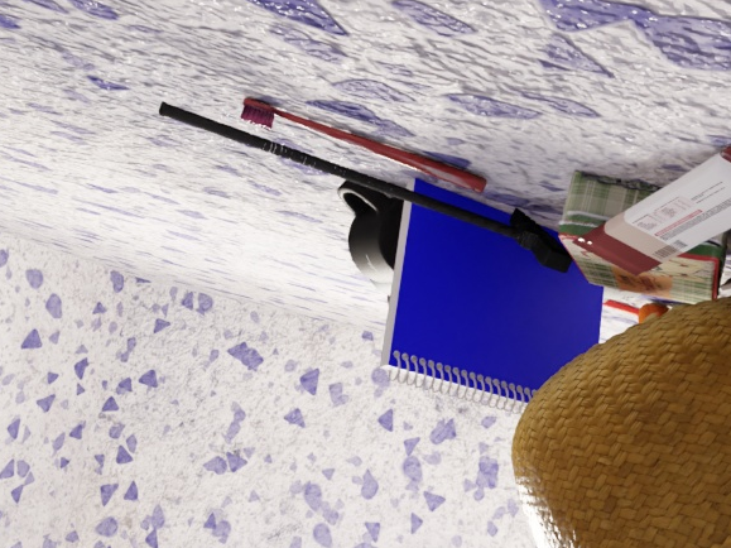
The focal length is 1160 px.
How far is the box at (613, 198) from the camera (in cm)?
87.3
